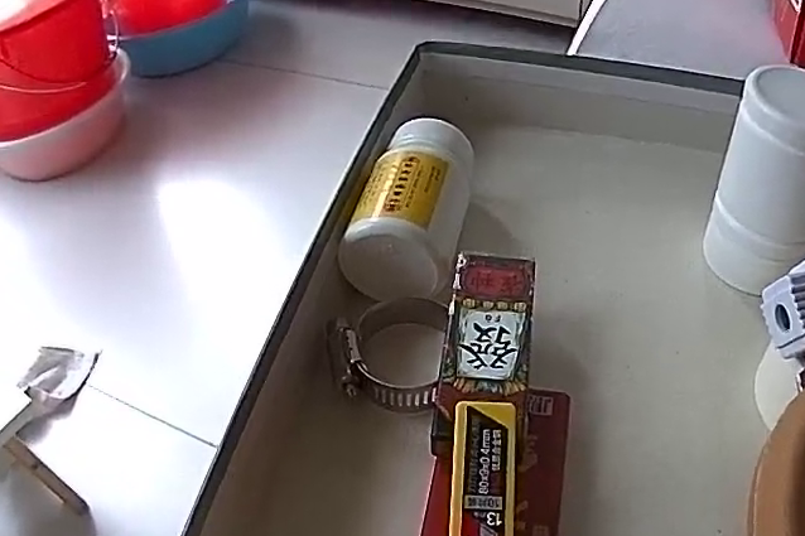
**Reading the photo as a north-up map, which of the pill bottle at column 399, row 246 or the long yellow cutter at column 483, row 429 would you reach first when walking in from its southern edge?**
the long yellow cutter

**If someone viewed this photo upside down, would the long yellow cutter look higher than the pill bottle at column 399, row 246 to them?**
yes

